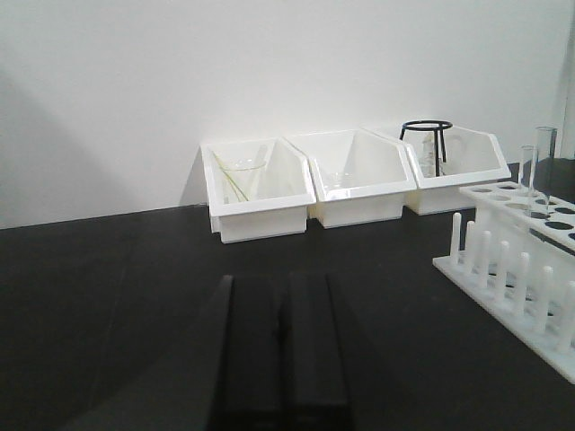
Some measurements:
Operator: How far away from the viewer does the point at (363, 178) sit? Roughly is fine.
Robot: 81 cm
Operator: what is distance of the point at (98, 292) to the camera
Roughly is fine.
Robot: 55 cm
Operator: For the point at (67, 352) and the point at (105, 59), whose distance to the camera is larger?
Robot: The point at (105, 59)
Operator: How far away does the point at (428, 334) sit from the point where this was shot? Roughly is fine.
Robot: 42 cm
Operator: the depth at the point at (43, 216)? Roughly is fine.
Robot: 80 cm
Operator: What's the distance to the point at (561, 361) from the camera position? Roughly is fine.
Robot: 37 cm
